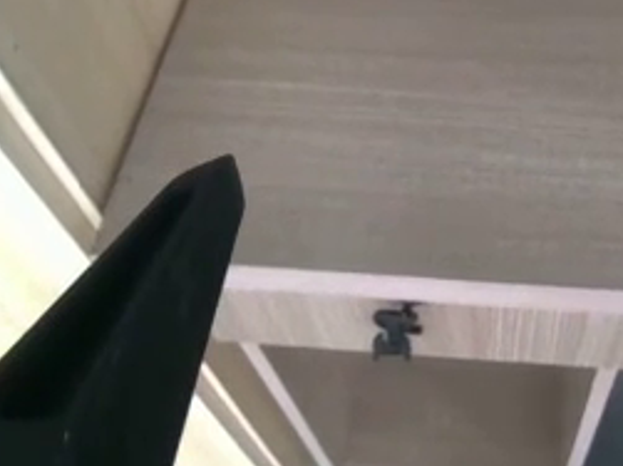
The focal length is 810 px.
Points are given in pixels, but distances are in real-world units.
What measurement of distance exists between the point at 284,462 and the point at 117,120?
0.55m

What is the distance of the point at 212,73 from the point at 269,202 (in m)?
0.11

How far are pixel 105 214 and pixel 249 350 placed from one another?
7.96 inches

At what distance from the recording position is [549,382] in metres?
0.97

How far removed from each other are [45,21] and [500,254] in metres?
0.25

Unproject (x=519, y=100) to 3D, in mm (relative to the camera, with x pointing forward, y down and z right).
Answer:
(480, -80, 126)

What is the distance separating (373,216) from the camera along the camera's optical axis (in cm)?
45.2

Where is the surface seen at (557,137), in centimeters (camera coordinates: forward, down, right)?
(46.2, -5.6, 14.4)

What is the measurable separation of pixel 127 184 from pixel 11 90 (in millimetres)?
99

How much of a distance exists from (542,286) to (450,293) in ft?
0.16

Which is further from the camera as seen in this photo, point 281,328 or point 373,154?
point 281,328

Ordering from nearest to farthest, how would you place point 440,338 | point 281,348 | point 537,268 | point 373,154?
point 537,268, point 373,154, point 440,338, point 281,348

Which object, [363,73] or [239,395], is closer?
[363,73]

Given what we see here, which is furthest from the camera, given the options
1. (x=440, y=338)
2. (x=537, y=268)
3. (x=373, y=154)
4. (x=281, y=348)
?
(x=281, y=348)

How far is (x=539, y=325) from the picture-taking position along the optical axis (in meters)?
0.49

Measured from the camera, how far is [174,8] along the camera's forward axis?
21.74 inches

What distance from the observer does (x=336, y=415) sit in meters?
0.93

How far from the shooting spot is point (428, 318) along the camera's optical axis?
492 millimetres

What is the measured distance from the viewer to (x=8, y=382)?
0.09m

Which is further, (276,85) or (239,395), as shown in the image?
(239,395)

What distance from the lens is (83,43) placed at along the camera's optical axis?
456 millimetres

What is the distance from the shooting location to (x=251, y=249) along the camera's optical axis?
0.45 meters

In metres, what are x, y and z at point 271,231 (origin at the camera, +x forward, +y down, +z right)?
(0.457, 0.000, -0.020)
